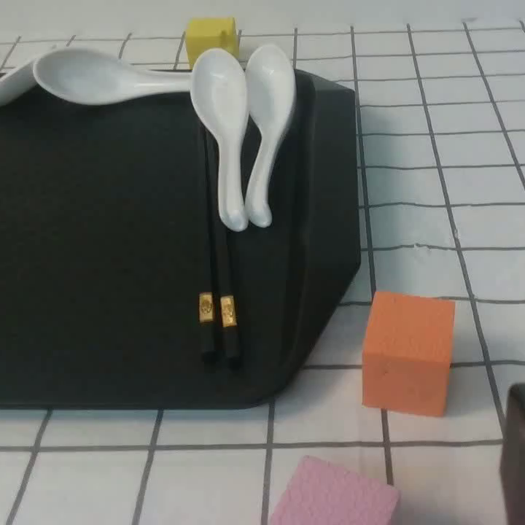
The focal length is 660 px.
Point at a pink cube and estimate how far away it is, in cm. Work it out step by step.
Pixel: (335, 495)
Opposite edges: (284, 491), (399, 491)
Apparent size = 399 - 284 = 115 px
Actual size ~ 3.8 cm
Depth = focal length * actual size / apparent size = 660 * 3.8 / 115 = 21.8 cm
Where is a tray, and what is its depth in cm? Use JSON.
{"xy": [13, 255], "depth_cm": 36.9}
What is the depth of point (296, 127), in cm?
43.7
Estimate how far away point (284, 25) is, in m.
0.595
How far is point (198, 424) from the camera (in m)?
0.285
